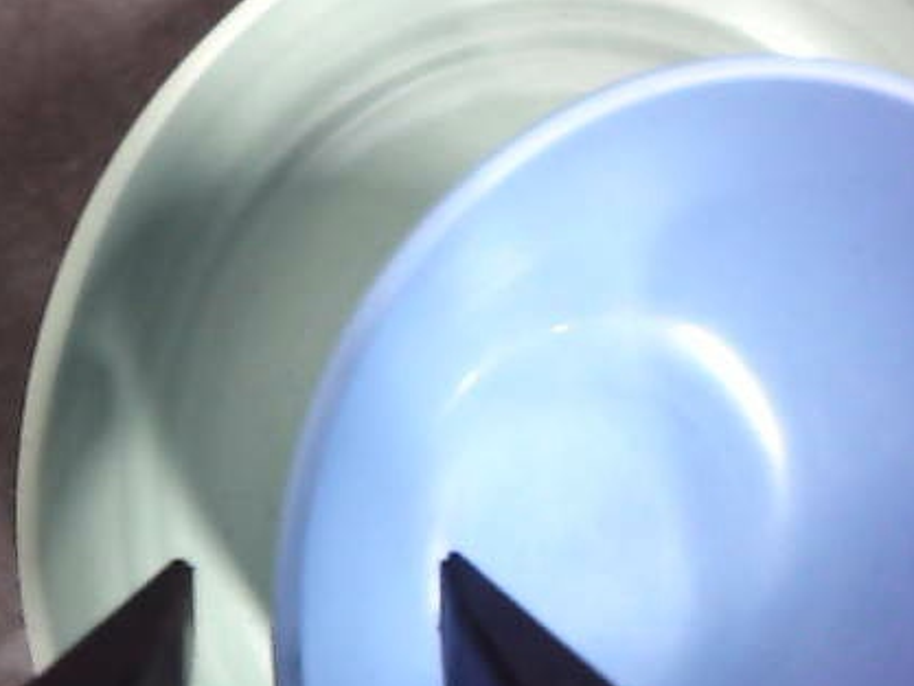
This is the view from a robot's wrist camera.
What's the offset between my fingertips and the plate near 404,49, per axis of my own frame (millimetres)? Answer: Right: 13 mm, up: 59 mm and forward: 72 mm.
Project the fingertip-to-blue bowl near 678,369 vector onto the approach axis: how long is it (millimetres)? Answer: 61 mm.
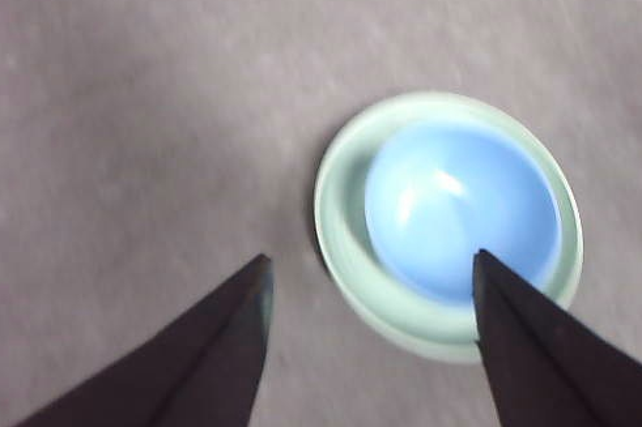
What's the offset between my fingertips and the green plate near 436,329, per axis of my own frame (millimetres)? Answer: Right: 41 mm, down: 204 mm and forward: 231 mm.
Project the fingertip-to-blue bowl near 453,191 vector onto the approach axis: how long is it (millimetres)? Answer: 314 mm.
